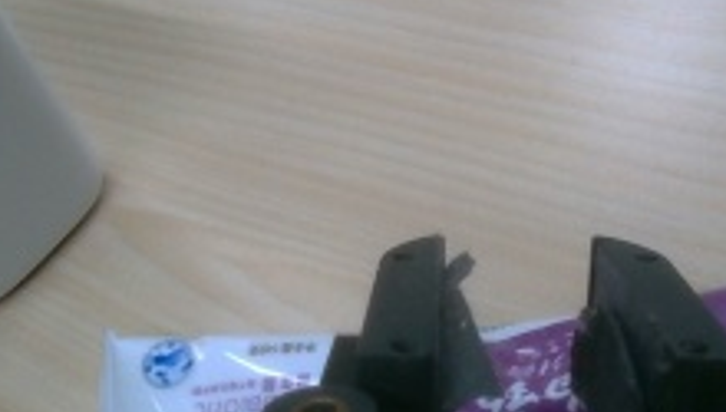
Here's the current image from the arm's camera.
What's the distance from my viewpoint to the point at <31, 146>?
Maybe 22 cm.
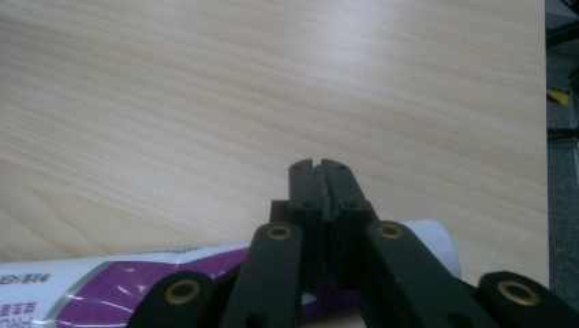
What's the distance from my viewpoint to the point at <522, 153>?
Maybe 15 cm.
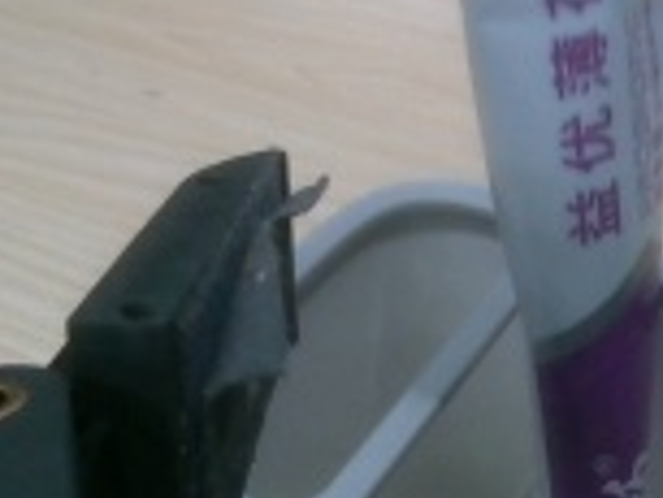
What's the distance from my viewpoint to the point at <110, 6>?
Maybe 45 cm.
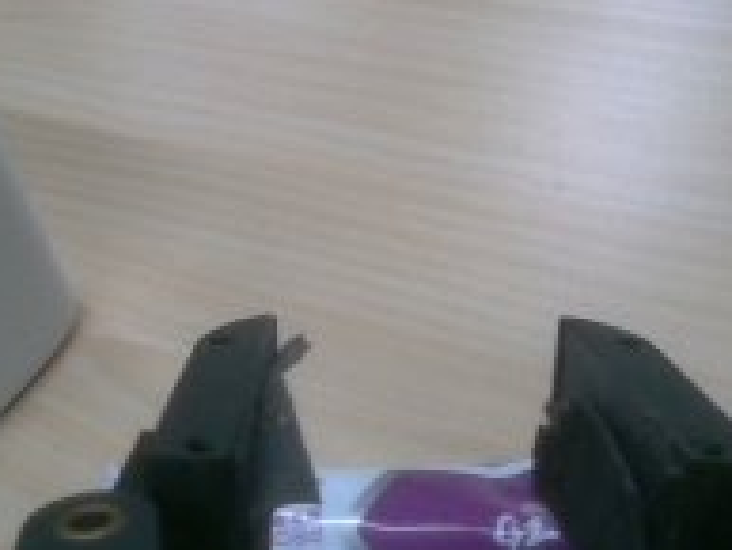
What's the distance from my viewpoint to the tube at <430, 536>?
Maybe 18 cm.
